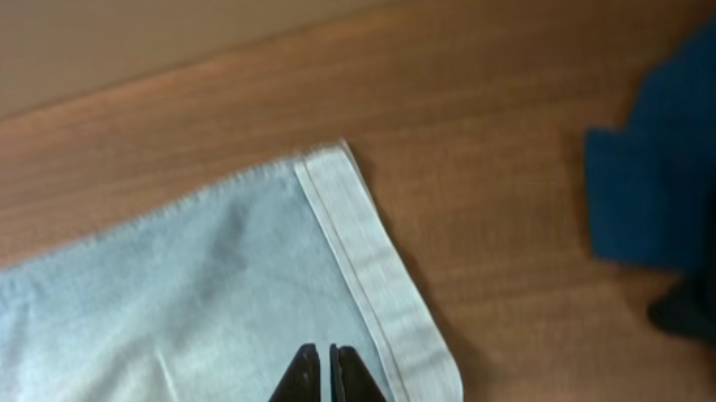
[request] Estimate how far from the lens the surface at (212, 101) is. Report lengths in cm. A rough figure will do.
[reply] about 33 cm
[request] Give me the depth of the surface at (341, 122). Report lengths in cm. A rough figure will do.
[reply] about 30 cm
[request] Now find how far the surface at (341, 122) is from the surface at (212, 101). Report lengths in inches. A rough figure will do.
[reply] about 4 in
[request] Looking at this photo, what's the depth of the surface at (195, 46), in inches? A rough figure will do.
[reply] about 13 in
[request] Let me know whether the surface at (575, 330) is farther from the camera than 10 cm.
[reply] yes
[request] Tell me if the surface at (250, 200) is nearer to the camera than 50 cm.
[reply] yes
